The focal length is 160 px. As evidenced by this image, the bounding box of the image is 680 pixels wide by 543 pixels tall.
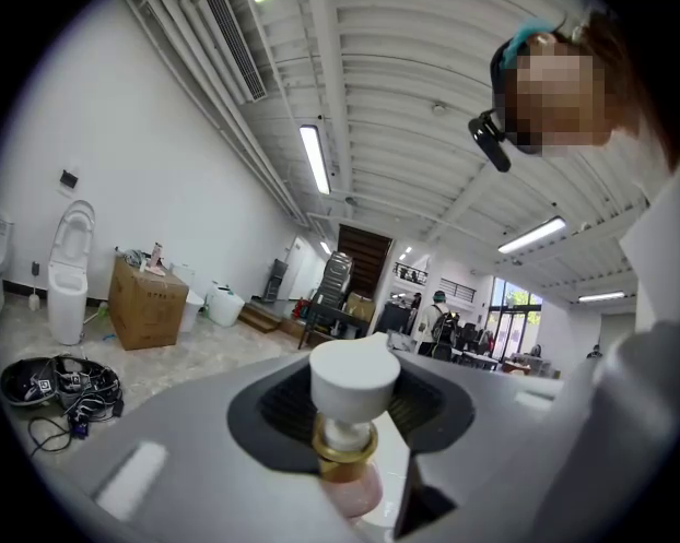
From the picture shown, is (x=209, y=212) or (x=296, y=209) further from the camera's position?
(x=296, y=209)

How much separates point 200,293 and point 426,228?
4129 mm

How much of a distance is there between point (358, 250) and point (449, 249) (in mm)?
2186

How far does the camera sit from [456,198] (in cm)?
189.7

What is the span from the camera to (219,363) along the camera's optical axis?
4.316 ft

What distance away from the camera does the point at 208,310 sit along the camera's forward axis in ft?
7.146

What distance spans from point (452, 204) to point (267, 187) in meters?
3.194

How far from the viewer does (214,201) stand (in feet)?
6.351

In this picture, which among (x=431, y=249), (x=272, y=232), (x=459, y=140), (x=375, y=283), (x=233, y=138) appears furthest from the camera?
(x=375, y=283)

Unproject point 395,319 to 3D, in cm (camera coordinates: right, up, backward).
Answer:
(111.6, -97.9, -315.6)

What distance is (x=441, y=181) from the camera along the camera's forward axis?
5.791 feet

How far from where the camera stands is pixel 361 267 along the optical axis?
4489 mm

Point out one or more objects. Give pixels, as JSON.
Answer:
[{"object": "white cap", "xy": [354, 374]}]

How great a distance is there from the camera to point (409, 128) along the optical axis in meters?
1.283

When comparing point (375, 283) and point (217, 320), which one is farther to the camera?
point (375, 283)

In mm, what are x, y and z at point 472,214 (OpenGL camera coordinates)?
(2010, 877, -2009)

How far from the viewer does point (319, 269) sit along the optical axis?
5.801 meters

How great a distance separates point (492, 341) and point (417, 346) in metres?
6.530
